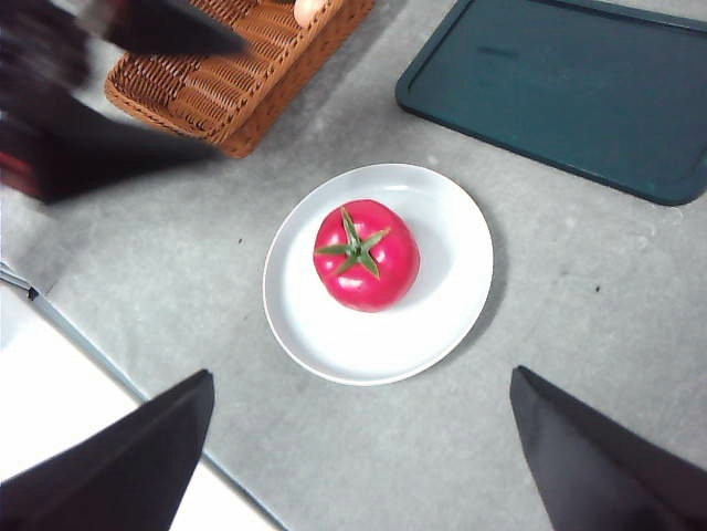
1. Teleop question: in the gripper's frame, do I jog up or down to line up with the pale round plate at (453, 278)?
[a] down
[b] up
a
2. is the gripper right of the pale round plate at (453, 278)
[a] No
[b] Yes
a
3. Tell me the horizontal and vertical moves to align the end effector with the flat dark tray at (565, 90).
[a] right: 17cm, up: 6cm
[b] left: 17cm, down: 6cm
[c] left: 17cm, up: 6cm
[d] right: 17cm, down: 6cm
a
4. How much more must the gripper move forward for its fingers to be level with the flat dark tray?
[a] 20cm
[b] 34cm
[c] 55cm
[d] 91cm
b
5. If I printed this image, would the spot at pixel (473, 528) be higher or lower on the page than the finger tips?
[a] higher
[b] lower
b
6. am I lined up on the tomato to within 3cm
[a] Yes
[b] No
b
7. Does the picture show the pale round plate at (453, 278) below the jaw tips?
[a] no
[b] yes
a
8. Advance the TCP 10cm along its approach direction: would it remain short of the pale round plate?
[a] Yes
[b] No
a
